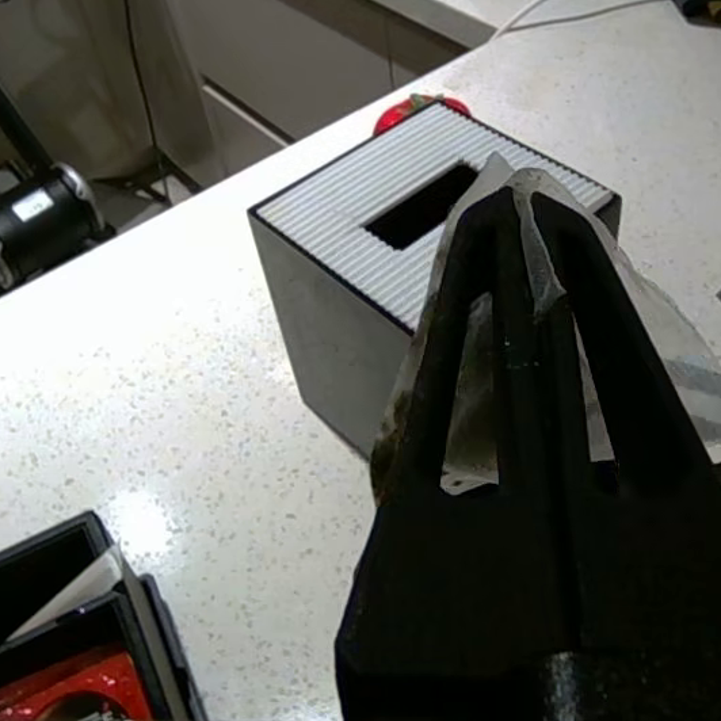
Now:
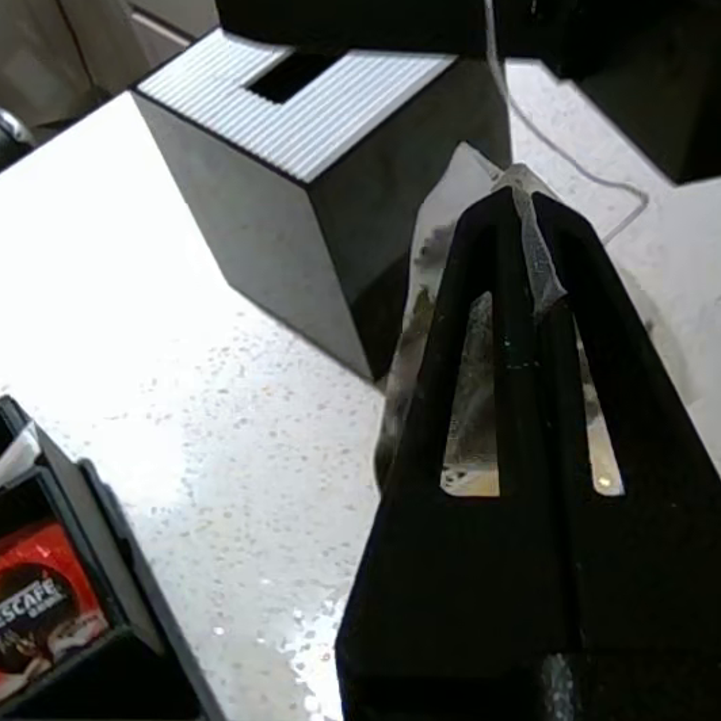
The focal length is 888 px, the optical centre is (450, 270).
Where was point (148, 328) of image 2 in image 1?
[219, 437]
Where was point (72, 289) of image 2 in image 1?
[146, 385]
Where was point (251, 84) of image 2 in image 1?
[370, 224]
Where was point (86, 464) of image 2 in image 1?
[148, 580]
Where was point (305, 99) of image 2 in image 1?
[424, 249]
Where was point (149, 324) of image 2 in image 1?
[221, 433]
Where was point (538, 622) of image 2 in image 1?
on the gripper
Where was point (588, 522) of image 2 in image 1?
on the gripper
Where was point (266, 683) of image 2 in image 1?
out of view
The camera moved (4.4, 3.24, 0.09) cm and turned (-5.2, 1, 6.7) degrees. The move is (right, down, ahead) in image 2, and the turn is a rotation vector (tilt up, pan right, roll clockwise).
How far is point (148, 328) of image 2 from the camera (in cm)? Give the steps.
Same point in image 1: (219, 437)
Lens distortion: small
Corrected for the turn = (219, 437) rotated by (5.2, -1, -6.7) degrees = (222, 382)
Shift in x = 222 - 148 = 74 px
Pixels from centre = 222 - 450 = -228 px
Depth = (focal length × move right - pixels from centre × move ahead) / shift = (888 × 4.4 - (-228) × 0.09) / 74 = (3907.2 - (-20.52)) / 74 = 3927.72 / 74 = 53.1 cm
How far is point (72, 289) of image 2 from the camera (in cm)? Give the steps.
Same point in image 1: (146, 385)
Lens distortion: small
Corrected for the turn = (146, 385) rotated by (5.2, -1, -6.7) degrees = (142, 340)
Shift in x = 142 - 72 = 70 px
Pixels from centre = 142 - 450 = -308 px
Depth = (focal length × move right - pixels from centre × move ahead) / shift = (888 × 4.4 - (-308) × 0.09) / 70 = (3907.2 - (-27.72)) / 70 = 3934.92 / 70 = 56.2 cm
